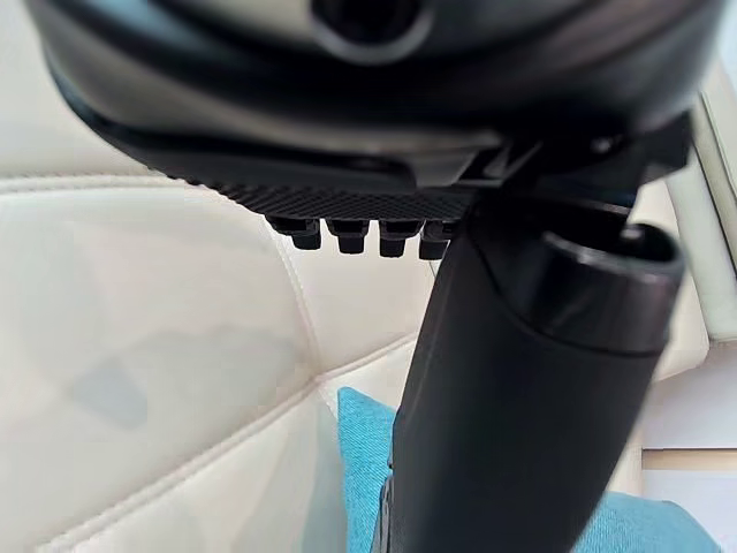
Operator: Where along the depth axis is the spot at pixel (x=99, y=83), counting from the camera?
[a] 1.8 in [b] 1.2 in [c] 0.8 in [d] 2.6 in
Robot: [a] 1.8 in
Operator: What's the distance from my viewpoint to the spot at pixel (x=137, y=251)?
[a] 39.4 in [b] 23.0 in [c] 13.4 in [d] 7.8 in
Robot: [d] 7.8 in
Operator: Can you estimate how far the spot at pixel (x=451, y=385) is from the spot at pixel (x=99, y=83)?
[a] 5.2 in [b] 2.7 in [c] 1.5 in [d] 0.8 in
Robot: [b] 2.7 in
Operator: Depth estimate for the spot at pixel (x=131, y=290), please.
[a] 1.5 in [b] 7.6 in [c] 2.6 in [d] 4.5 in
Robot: [b] 7.6 in
